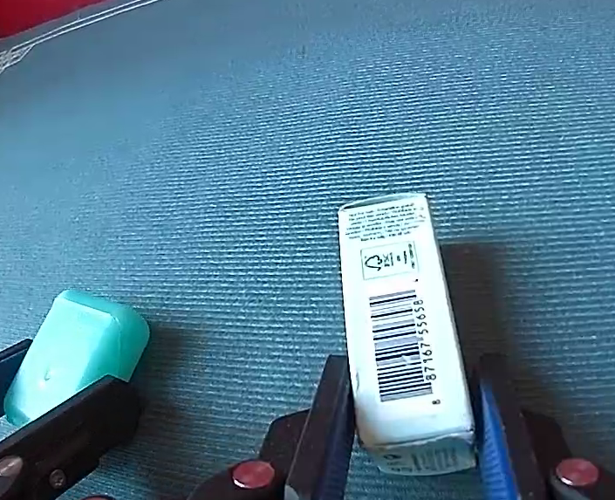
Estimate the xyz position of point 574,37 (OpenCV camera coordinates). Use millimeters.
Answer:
(113, -94, 200)

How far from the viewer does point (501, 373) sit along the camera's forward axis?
104 millimetres

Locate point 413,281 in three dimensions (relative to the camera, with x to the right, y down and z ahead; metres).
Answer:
(0.024, 0.007, 0.121)

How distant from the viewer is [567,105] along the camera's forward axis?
174mm

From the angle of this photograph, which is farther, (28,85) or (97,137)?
(28,85)

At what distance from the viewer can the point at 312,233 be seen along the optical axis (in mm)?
170

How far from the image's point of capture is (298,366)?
142mm

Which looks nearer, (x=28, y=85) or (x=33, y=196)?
(x=33, y=196)

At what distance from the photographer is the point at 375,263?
0.126 m

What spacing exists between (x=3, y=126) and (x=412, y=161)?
0.287 m

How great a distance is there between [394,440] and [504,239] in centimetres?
7.2

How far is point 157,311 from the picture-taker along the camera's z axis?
171 millimetres

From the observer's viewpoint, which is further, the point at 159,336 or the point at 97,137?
the point at 97,137

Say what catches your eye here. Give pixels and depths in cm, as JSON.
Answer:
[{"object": "mat", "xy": [510, 128], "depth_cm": 17.4}, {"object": "barcode", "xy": [401, 329], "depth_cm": 11.5}]

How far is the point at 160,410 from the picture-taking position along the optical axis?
14.6 centimetres

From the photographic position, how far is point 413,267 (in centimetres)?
12.3

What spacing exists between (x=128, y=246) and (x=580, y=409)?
0.161m
